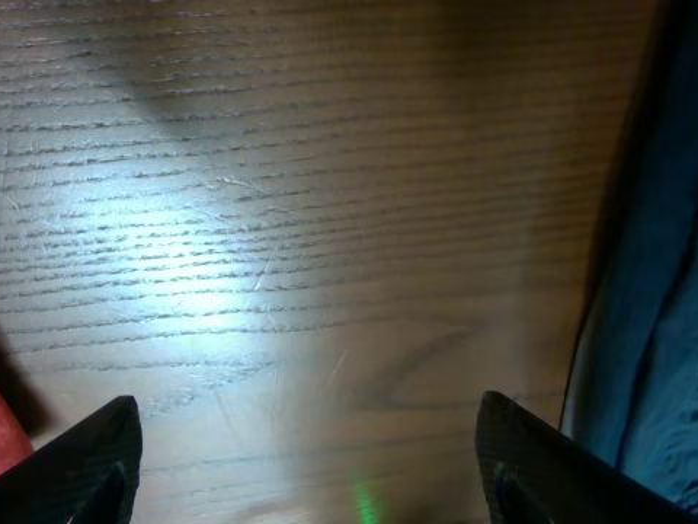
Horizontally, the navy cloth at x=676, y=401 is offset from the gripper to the right.
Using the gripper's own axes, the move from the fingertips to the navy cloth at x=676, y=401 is 16.3 cm to the right, 7.1 cm down and 9.1 cm forward.
